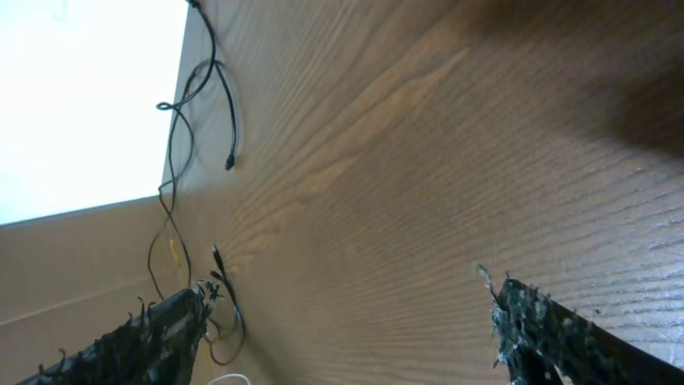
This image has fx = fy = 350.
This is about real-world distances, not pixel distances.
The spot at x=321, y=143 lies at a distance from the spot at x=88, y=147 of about 635 mm.
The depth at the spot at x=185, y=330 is 88 mm.
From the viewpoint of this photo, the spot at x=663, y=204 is 121 mm away.
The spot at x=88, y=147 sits 688 mm from the camera.
